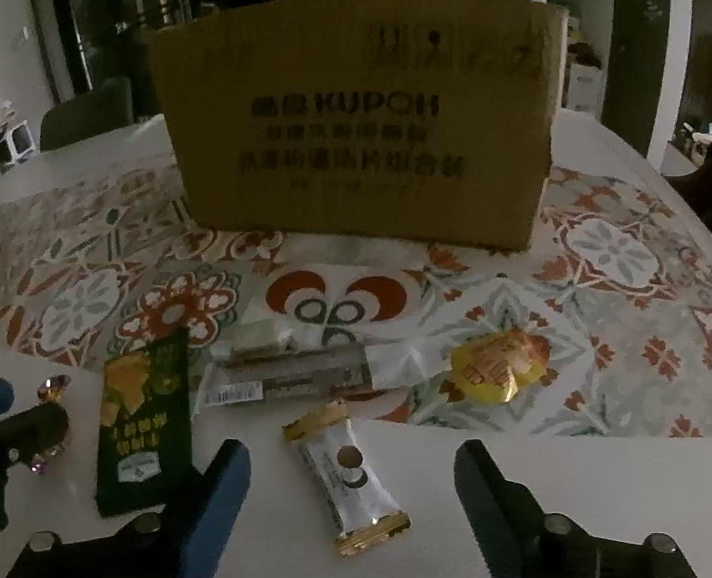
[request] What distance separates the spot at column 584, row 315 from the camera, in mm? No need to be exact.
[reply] 187 mm or so.
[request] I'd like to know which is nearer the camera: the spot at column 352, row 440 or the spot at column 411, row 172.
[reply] It looks like the spot at column 352, row 440 is nearer.
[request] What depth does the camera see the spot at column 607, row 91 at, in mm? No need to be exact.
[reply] About 2461 mm from the camera.
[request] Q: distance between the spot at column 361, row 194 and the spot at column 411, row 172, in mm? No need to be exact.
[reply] About 34 mm apart.
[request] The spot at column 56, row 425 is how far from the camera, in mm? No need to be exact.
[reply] Looks like 122 mm.
